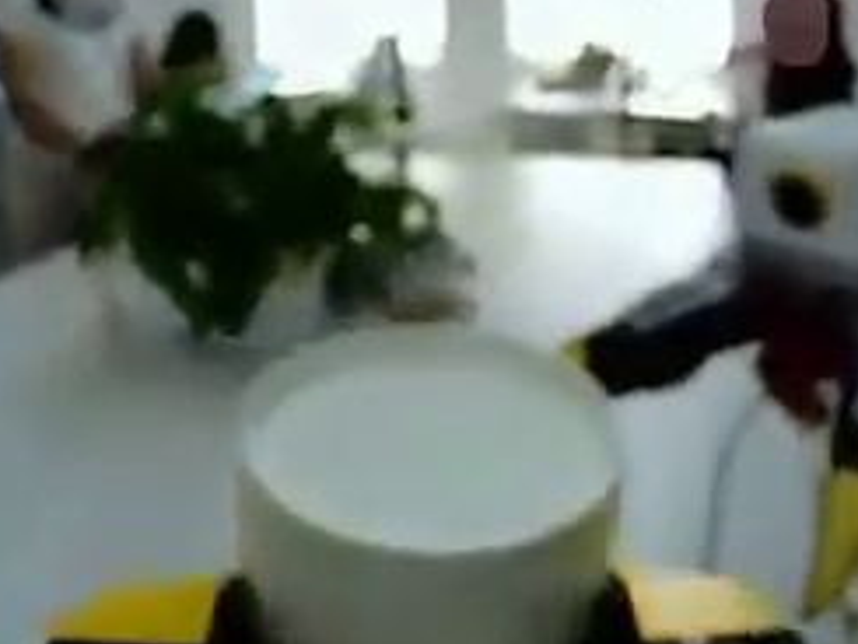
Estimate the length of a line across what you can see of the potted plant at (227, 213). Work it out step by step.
True span ≈ 38.4 cm
Edges: (95, 201), (440, 233)
Span in pixels = √((440 - 95)² + (233 - 201)²) = 346 px
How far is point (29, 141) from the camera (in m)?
1.396
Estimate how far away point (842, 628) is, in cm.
36.9
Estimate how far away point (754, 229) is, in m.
0.270
